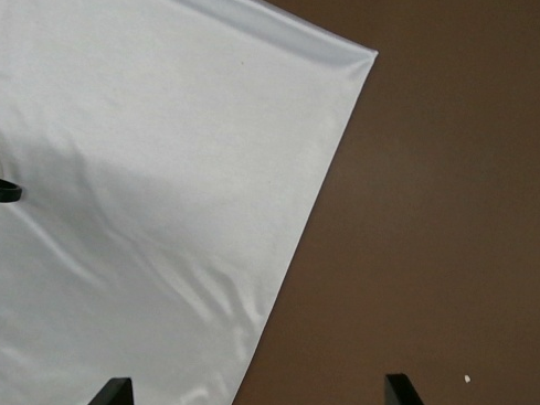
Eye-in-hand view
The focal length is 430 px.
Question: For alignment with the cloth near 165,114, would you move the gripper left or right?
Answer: The answer is left.

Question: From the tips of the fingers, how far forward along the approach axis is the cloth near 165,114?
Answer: About 38.5 cm along the axis.

